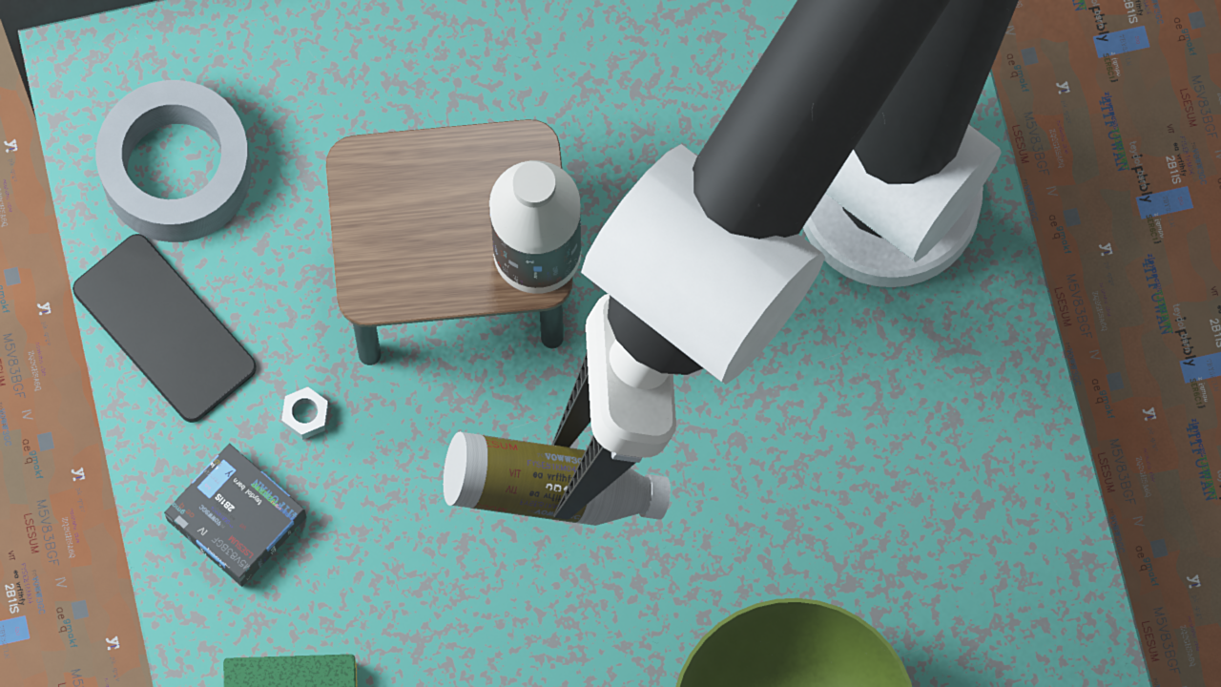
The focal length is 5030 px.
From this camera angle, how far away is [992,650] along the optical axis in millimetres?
3759

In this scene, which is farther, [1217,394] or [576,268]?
[1217,394]

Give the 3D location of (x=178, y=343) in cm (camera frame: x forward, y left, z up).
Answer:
(381.4, 32.7, 0.0)

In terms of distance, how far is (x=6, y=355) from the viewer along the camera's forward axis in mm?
4565

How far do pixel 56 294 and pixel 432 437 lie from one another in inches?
34.21

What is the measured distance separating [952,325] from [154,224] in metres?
0.610

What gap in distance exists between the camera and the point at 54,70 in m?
3.881

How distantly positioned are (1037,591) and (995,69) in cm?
97.3

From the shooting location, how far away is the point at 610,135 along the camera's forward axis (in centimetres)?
386.7

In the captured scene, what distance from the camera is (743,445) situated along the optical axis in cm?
380.1

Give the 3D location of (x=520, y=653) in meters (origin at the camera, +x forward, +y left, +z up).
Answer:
(3.758, 0.067, -0.231)

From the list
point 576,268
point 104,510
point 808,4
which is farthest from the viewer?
point 104,510

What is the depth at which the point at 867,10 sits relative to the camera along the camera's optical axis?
3141 millimetres

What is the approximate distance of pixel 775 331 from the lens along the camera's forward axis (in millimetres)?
3256

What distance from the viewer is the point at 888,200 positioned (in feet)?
12.156

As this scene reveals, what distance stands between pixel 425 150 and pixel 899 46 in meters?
0.652

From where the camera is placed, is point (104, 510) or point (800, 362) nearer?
point (800, 362)
